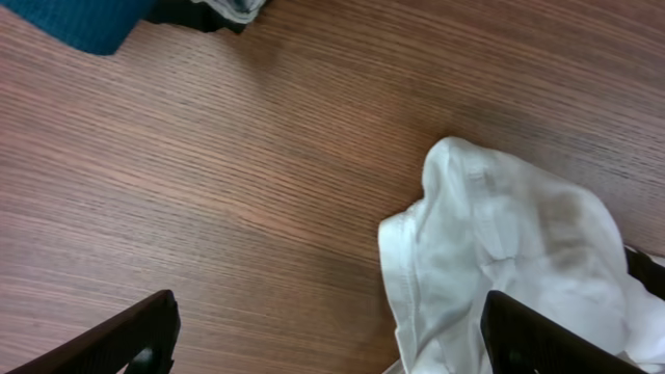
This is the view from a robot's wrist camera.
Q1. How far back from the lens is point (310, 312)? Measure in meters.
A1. ~0.215 meters

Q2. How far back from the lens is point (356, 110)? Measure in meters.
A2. ~0.177 meters

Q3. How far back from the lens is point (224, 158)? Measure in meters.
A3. ~0.181 meters

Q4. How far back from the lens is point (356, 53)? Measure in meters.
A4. ~0.168 meters

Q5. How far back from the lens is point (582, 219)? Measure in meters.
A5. ~0.163 meters

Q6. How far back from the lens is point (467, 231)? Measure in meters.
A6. ~0.171 meters

